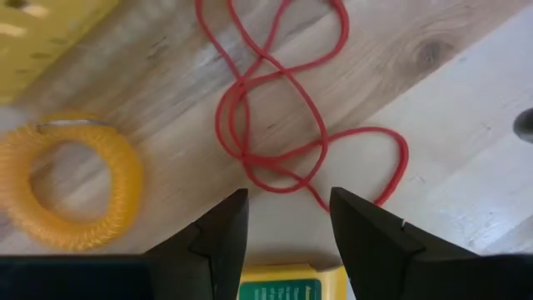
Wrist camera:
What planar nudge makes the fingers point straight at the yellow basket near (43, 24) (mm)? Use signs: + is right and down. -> -76, -64
